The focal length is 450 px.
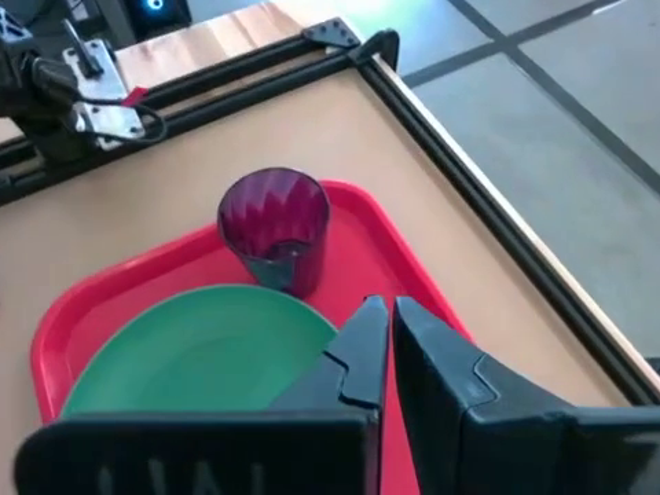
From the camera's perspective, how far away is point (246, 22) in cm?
65.1

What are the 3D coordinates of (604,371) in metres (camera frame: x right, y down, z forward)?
(0.256, 0.116, 0.401)

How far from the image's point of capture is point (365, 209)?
0.47 metres

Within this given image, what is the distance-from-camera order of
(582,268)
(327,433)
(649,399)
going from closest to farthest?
(327,433) < (649,399) < (582,268)

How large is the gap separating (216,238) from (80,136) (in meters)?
0.19

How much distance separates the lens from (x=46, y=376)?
39.4 centimetres

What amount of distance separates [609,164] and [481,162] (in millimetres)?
489

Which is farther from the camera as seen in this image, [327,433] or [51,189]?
[51,189]

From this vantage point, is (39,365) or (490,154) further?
(490,154)

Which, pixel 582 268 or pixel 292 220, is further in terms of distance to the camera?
pixel 582 268

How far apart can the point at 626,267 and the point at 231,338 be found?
147.8cm

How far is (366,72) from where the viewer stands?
1.909 feet

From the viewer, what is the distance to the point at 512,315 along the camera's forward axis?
0.43 metres

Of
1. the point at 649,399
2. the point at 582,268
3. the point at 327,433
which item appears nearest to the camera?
the point at 327,433

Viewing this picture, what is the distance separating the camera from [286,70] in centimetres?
57.8

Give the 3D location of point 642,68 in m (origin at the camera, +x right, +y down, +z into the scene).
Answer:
(1.340, -0.769, 1.826)

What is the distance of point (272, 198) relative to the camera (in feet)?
1.32

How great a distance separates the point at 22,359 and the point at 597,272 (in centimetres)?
152.7

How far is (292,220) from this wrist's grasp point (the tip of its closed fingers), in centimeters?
32.3

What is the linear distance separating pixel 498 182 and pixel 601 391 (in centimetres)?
129.6

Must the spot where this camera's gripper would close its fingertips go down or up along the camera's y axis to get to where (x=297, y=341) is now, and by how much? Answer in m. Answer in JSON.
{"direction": "down", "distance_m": 0.066}

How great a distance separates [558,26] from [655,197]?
91.4 cm

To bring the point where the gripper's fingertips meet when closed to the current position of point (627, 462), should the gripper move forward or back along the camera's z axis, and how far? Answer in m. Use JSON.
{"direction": "back", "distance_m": 0.073}

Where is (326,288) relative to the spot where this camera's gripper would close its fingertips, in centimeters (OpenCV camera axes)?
(-2.0, 2.1, 33.8)

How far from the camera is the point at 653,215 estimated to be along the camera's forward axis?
4.971 feet

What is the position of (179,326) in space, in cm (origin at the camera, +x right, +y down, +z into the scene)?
(-13.2, 7.0, 40.3)

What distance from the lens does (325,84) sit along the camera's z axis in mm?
585
